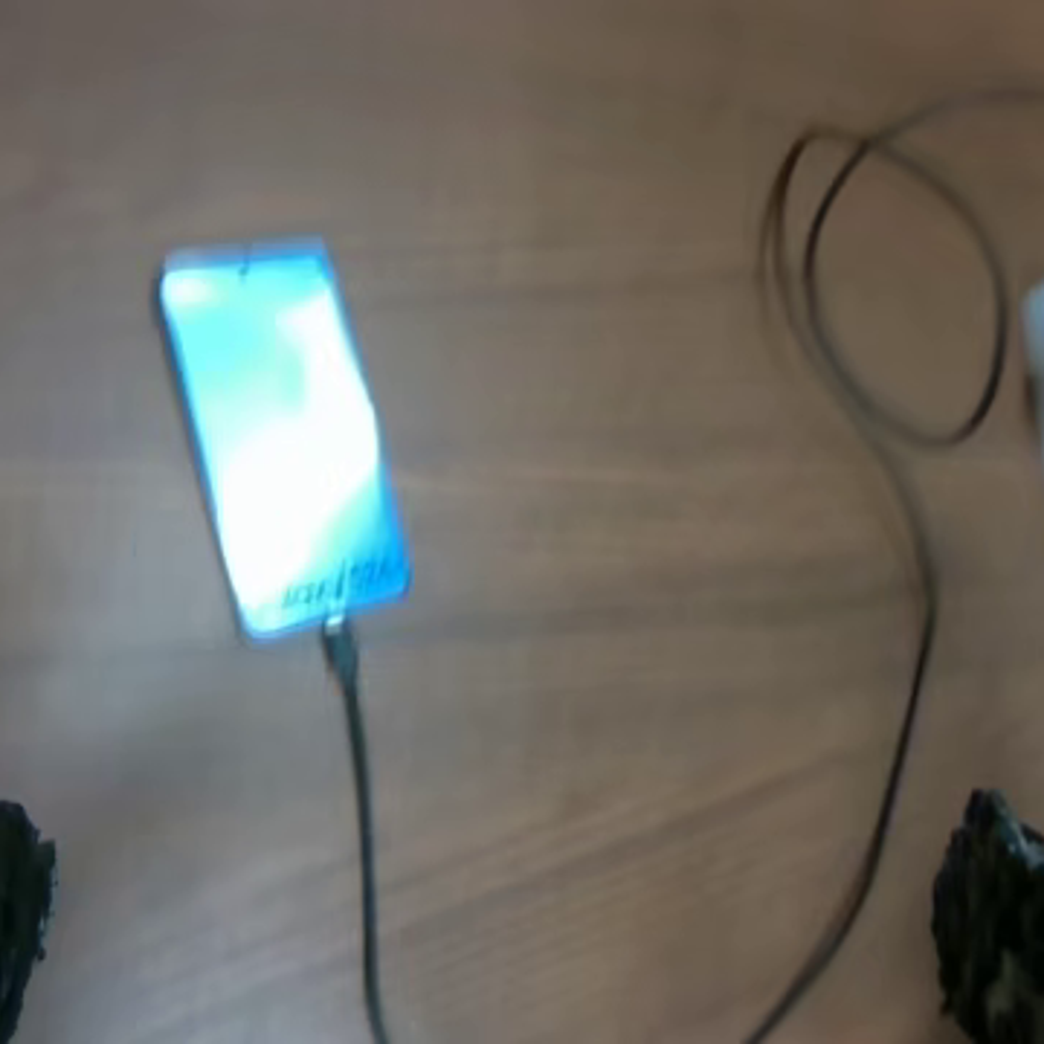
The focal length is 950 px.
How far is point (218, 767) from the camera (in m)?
0.382
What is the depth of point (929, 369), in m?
0.593
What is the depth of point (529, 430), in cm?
46.2
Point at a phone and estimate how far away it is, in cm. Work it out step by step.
Pixel: (259, 337)
Endpoints: (238, 246), (331, 618)
Size in pixels = √((331 - 238)² + (618 - 246)²) = 383 px
Actual size ≈ 16.6 cm
Depth = focal length · actual size / size in pixels = 950 · 16.6 / 383 = 41.2 cm
